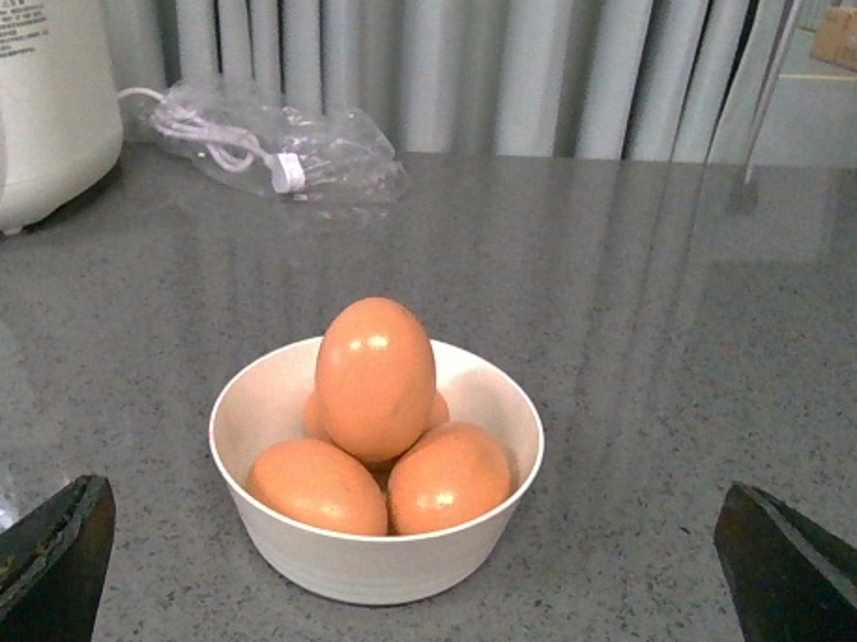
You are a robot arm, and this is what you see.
### Figure out the distance from the fingertips to the egg.
Roughly 14.9 cm

